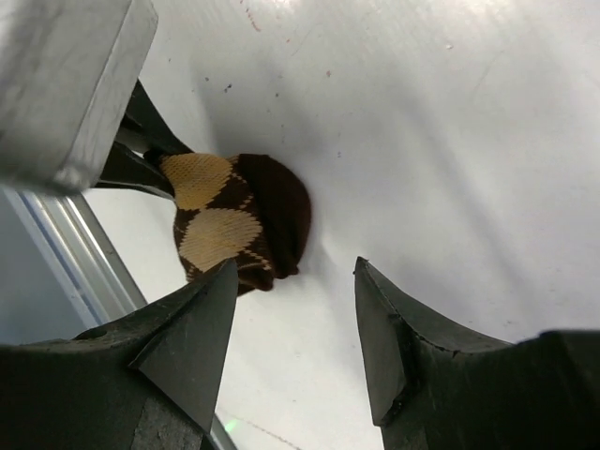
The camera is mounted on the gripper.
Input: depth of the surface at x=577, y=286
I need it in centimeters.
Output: About 15.5 cm from the camera.
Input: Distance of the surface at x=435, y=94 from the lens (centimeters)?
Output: The surface at x=435, y=94 sits about 16.0 cm away.
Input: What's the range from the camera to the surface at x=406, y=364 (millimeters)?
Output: Approximately 69 mm.
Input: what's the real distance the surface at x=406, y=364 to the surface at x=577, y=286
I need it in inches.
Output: About 5.1 in.
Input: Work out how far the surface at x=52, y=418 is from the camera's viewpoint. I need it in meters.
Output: I'd say 0.049 m.
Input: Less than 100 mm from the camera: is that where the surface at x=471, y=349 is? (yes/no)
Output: yes
